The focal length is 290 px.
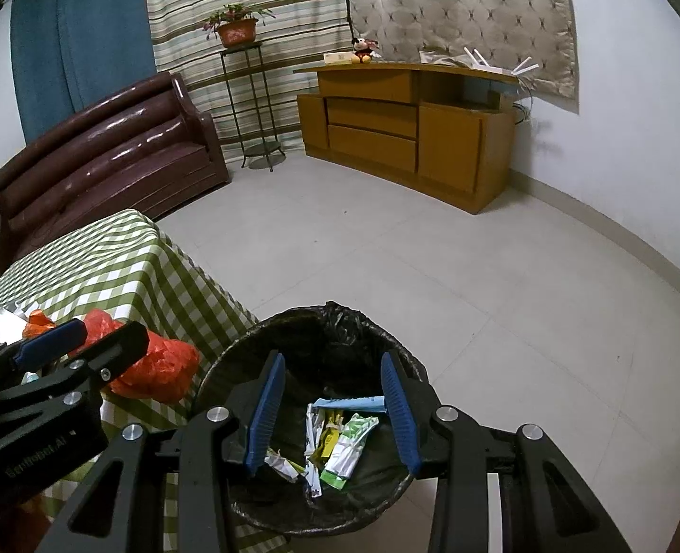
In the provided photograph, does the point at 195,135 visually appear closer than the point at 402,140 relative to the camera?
No

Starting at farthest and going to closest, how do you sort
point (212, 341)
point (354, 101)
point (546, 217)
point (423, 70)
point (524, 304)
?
point (354, 101) > point (546, 217) > point (423, 70) > point (524, 304) > point (212, 341)

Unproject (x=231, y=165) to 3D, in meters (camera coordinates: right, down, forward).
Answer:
(-0.860, -0.893, 2.109)

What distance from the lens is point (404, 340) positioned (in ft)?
2.740

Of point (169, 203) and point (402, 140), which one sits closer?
point (402, 140)

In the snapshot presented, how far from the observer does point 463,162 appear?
1.161 m

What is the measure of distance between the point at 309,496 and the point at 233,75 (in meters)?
2.329

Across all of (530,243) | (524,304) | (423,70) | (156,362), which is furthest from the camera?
(530,243)

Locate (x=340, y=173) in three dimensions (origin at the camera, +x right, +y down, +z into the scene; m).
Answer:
(0.002, -0.635, 1.742)

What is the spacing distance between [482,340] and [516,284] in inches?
12.30

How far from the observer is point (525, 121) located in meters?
1.216

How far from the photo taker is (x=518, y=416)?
23.75 inches

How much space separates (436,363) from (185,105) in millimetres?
2318

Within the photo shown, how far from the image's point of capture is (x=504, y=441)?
0.212ft

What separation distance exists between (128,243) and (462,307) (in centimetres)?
91.0

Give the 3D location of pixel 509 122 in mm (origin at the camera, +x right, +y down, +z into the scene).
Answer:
(864, -788, 1156)

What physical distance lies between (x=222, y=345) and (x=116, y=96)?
2.360 metres

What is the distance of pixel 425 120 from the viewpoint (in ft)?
3.859

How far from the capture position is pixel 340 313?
0.300 metres

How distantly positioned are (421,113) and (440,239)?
60.1 centimetres

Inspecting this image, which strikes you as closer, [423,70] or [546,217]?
[423,70]

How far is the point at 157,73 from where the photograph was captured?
1.608 metres

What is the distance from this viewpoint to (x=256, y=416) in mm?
74
